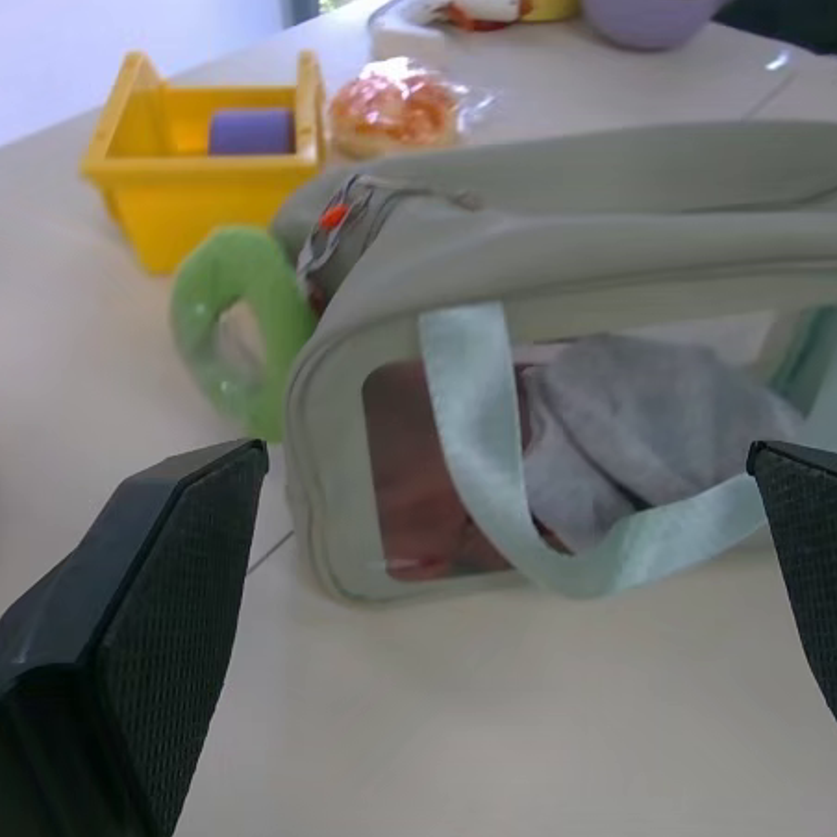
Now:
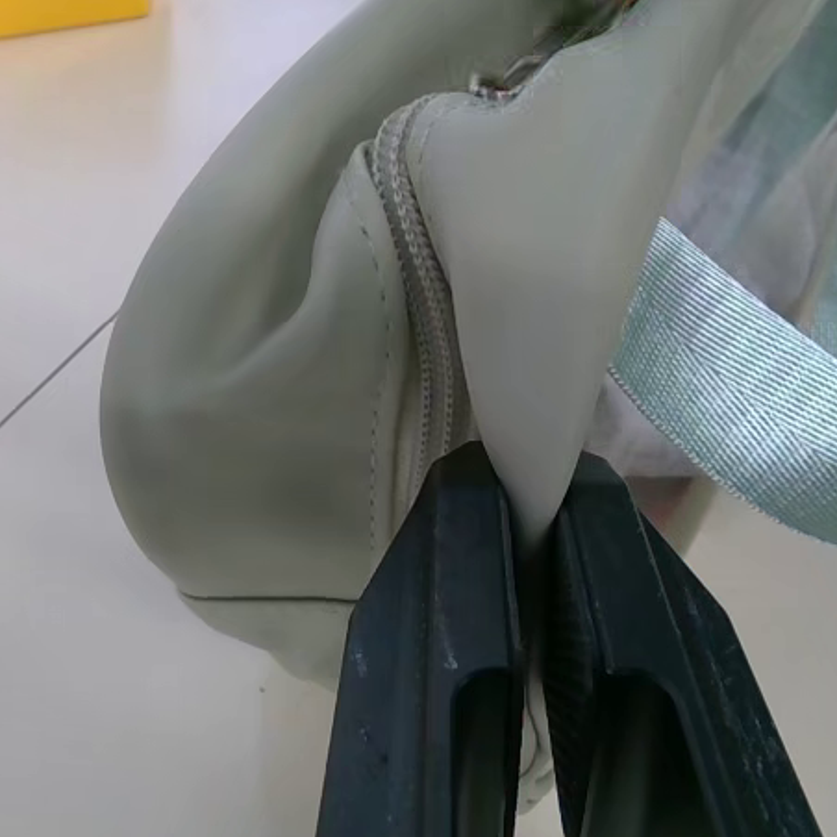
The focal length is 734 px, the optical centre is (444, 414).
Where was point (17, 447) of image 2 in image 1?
hidden
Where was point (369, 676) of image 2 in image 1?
on the gripper
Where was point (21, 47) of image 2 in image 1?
hidden
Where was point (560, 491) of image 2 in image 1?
on the gripper
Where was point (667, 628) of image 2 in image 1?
on the gripper
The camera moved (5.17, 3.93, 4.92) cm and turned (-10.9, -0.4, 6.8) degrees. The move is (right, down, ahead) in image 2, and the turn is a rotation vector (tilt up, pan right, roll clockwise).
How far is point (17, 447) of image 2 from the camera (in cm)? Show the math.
Match in image 1: hidden, so can't triangulate
Depth by eye ≈ 23.4 cm
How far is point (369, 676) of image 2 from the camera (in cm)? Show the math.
Match in image 1: it moves with the camera, so can't triangulate
Depth by eye ≈ 6.1 cm
